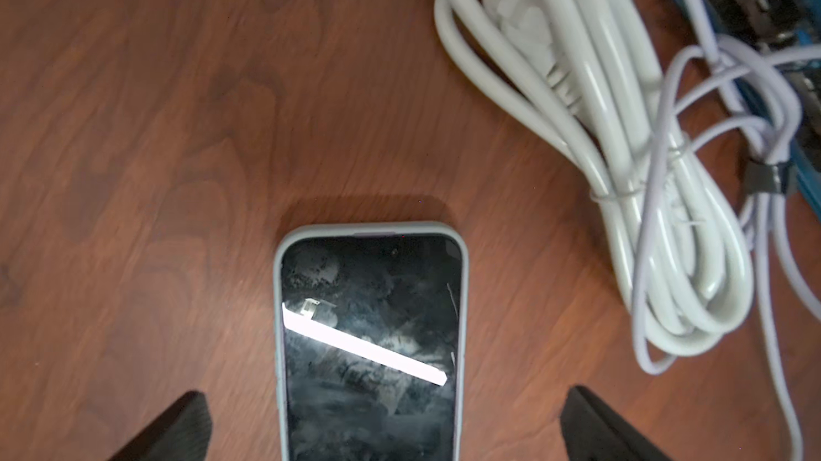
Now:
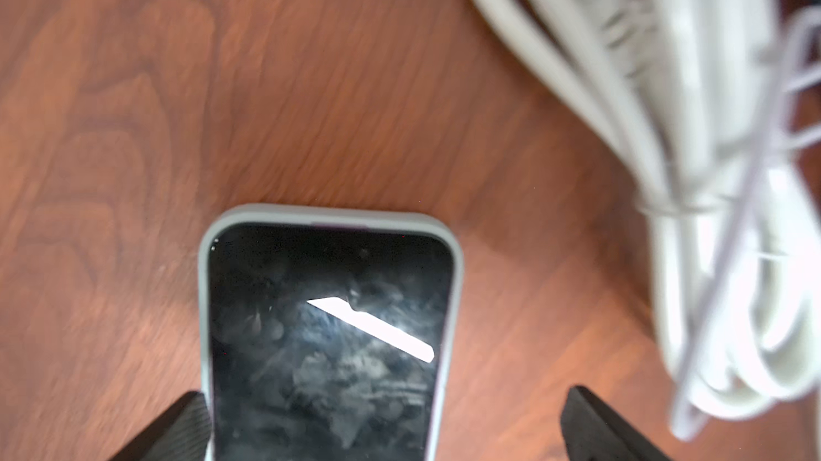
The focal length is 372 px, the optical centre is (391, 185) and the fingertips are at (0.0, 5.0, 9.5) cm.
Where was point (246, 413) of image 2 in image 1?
[311, 392]
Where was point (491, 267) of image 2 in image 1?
[490, 257]
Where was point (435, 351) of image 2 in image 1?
[454, 327]
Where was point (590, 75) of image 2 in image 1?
[542, 109]
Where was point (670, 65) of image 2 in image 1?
[588, 99]
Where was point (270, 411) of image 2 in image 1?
[330, 388]
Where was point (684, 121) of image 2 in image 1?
[606, 135]
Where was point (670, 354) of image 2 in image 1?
[628, 302]
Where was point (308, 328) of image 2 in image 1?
[355, 316]
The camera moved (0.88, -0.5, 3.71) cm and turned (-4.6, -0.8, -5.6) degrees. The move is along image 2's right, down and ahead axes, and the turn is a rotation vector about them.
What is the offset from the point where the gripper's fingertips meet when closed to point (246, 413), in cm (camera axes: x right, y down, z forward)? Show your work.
Match in image 1: (311, 392)
Lens distortion: small
With the camera's turn undone = (311, 392) rotated by (4.6, 0.8, 5.6) degrees = (302, 346)
Shift in y = 346 - 413 = -67 px
Pixels from centre = 346 - 185 = 161 px
Depth = (focal length * move down - pixels from centre * move ahead) / shift = (372 * (-0.5) - 161 * 3.71) / (-67) = (-186 - 597.31) / (-67) = -783.31 / (-67) = 11.7 cm
Right of the camera ≈ -4.6 cm
Down from the camera ≈ 6.7 cm
From the fingertips = (right, down, depth) - fingertips = (-4.6, 6.7, 11.7) - (0.0, 5.0, 9.5) = (-4.6, 1.7, 2.2) cm
Between the fingers? no
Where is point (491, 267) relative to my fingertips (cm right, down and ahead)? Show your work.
Match in image 1: (490, 257)
Lens distortion: small
With the camera's turn undone = (490, 257) rotated by (4.6, 0.8, 5.6) degrees = (488, 236)
Shift in y = 236 - 267 = -31 px
Pixels from centre = 236 - 185 = 51 px
Depth = (focal length * move down - pixels from centre * move ahead) / shift = (372 * (-0.5) - 51 * 3.71) / (-31) = (-186 - 189.21) / (-31) = -375.21 / (-31) = 12.1 cm
Right of the camera ≈ 3.3 cm
Down from the camera ≈ 2.5 cm
From the fingertips = (right, down, depth) - fingertips = (3.3, 2.5, 12.1) - (0.0, 5.0, 9.5) = (3.3, -2.5, 2.6) cm
Between the fingers? no
